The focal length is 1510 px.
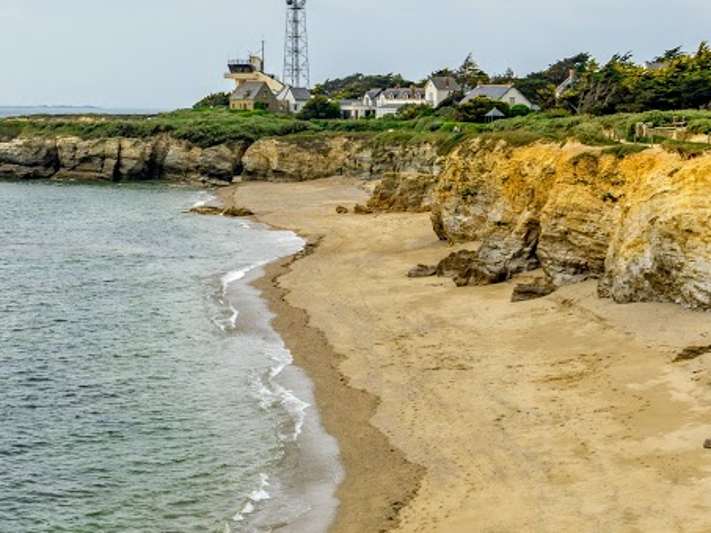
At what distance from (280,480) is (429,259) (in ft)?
112

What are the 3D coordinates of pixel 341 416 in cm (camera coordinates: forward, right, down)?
(3836, -29, 376)

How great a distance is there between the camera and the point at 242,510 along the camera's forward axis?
31029mm

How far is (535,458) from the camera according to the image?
32.6 meters

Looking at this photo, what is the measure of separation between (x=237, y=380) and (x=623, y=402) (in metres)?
12.0

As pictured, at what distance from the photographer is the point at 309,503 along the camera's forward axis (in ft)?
102

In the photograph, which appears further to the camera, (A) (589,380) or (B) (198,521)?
(A) (589,380)

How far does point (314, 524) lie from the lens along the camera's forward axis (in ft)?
97.9

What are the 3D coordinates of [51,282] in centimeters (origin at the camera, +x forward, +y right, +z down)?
(6423, -1218, 69)

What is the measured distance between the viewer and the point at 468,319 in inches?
1978

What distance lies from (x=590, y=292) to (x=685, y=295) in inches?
217

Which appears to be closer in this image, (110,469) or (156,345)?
(110,469)

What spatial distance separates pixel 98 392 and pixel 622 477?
1693cm

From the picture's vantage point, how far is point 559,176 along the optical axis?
5689cm

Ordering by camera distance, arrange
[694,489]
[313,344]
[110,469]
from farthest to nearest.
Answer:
[313,344] → [110,469] → [694,489]

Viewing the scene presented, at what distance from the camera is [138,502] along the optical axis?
31481 mm

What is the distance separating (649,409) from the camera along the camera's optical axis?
35449mm

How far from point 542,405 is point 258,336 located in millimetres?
15331

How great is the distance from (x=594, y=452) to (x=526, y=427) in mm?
3146

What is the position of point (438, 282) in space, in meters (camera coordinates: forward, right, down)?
(58.93, 3.29, 0.65)

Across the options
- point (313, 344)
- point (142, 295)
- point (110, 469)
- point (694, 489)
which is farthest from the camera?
point (142, 295)

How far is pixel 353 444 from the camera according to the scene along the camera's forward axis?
3546 cm
